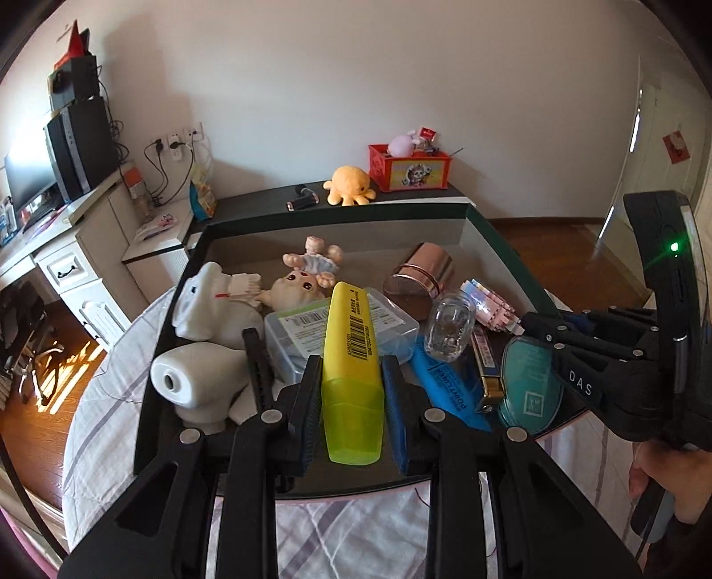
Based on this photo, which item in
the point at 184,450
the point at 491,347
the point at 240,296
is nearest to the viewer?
the point at 184,450

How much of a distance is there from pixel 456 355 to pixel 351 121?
119.8 centimetres

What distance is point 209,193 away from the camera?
99.9cm

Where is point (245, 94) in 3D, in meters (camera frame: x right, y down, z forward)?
(-0.429, -0.818, 0.850)

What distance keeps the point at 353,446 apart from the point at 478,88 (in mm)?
1589

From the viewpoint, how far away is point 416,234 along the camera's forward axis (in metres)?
0.286

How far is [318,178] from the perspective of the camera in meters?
1.213

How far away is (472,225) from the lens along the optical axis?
269mm

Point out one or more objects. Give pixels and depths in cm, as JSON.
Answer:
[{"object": "yellow highlighter", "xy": [354, 356], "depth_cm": 10.9}]

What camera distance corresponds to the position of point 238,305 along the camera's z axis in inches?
7.15

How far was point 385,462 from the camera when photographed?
14.7 cm

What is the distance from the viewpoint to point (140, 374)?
0.607ft

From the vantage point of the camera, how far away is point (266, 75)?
0.819 metres

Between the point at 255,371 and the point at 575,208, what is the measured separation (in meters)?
2.758

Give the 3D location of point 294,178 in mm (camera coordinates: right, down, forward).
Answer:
(-257, -531, 1182)

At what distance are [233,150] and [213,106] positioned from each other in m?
0.232

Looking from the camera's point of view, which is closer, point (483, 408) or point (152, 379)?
point (152, 379)

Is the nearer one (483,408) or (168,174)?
(483,408)
